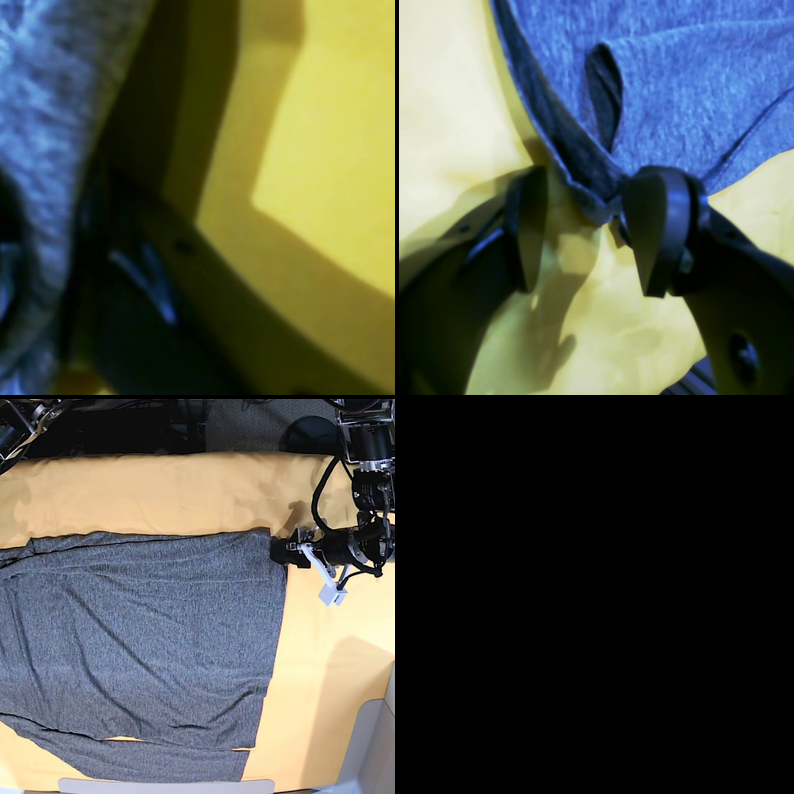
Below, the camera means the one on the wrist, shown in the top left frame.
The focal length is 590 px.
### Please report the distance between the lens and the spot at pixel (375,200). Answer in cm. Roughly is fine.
approx. 9 cm

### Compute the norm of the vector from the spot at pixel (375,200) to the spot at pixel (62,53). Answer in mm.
approx. 51 mm

